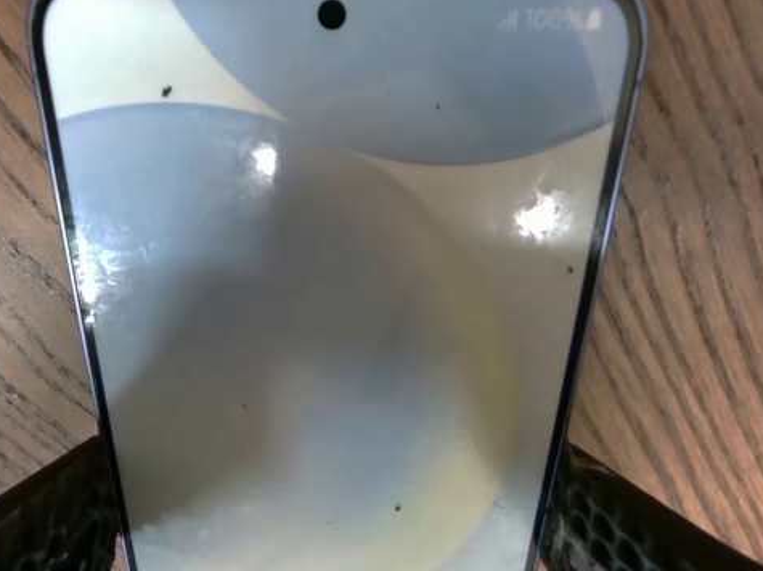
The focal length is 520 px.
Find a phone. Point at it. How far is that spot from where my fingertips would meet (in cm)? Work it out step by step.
Where the fingertips would meet: pixel (335, 468), depth: about 9.5 cm
Phone: pixel (336, 159), depth: about 6.5 cm
Forward = object depth - fingertip depth = 6.5 - 9.5 = -3.0 cm
Right of the fingertips: about 0.0 cm
Down from the fingertips: about -4.9 cm
Distance = sqrt(forward^2 + right^2 + down^2) = sqrt((-3.0)^2 + 0.0^2 + (-4.9)^2) = 5.7 cm
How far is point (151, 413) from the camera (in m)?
0.08
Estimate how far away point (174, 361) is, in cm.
7.5
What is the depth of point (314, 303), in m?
0.07
